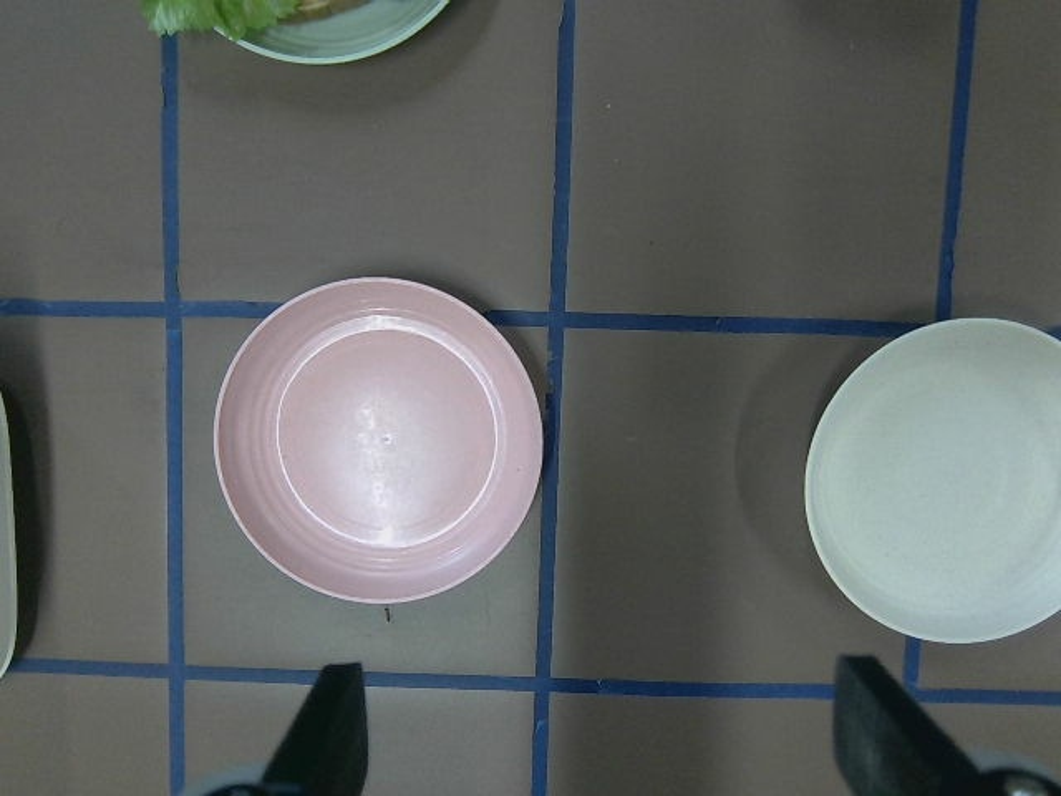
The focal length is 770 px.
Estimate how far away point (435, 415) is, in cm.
49.4
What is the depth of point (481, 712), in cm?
51.4
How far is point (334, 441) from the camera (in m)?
0.495
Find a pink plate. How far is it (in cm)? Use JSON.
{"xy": [377, 423], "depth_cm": 49.4}
